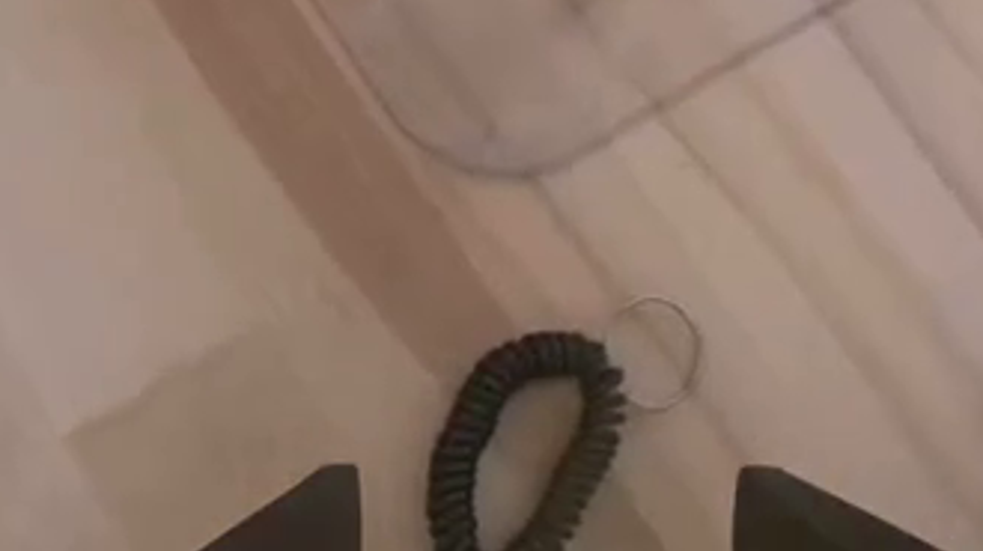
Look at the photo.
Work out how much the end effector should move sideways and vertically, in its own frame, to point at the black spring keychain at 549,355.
The gripper should go 0.8 centimetres right and 2.1 centimetres down.

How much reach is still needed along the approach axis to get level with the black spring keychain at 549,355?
Around 10.2 centimetres forward.

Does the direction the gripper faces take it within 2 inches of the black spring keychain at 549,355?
yes

